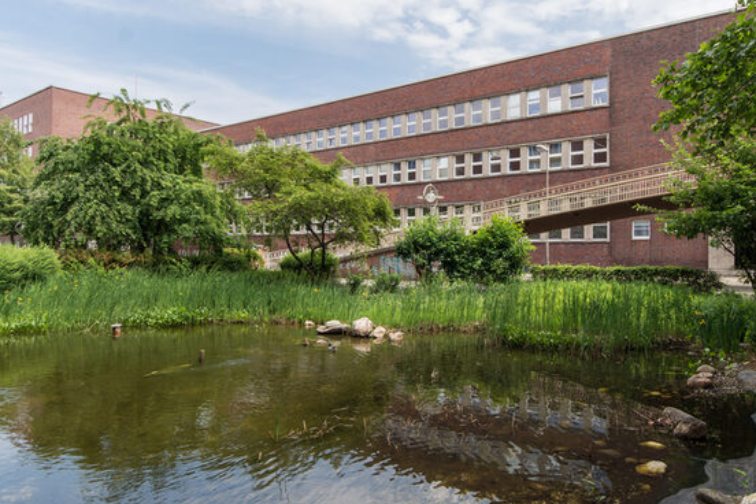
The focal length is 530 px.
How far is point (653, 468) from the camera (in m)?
4.46
